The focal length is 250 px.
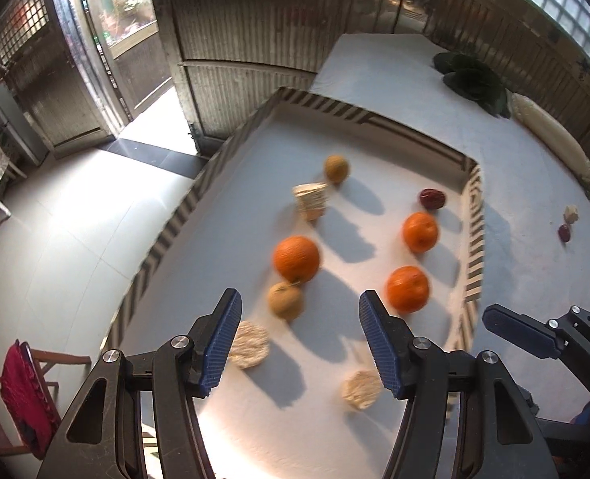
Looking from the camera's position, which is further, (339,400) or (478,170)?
(478,170)

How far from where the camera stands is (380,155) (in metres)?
0.230

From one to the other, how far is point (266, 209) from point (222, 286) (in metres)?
0.071

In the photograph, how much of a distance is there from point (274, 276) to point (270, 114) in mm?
163

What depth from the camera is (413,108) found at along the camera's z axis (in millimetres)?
275

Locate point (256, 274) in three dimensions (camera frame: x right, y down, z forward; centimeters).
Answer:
(-2.8, 2.5, 17.8)

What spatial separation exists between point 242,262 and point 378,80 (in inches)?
12.82

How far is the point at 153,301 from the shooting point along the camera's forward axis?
161 mm

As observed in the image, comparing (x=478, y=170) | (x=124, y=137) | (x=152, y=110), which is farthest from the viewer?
(x=152, y=110)

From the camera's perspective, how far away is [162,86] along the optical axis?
147.6cm

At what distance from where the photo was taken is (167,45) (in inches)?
25.14

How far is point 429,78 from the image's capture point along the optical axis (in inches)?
12.80

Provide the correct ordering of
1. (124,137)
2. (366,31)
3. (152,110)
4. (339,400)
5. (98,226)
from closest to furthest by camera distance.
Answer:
1. (339,400)
2. (366,31)
3. (98,226)
4. (124,137)
5. (152,110)

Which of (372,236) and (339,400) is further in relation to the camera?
(372,236)

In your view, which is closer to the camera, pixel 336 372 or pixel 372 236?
pixel 336 372

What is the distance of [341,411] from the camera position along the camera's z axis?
13.9 cm

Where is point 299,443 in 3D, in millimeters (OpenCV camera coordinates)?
(2, 141, 128)

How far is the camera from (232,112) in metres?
0.921

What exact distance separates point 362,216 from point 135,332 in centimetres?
20.3

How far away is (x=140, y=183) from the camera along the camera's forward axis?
3.776 ft

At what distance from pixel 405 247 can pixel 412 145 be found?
4.29 inches

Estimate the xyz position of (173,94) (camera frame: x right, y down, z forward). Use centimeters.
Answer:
(-93.8, -110.7, 150.0)

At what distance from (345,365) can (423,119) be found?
0.988 ft
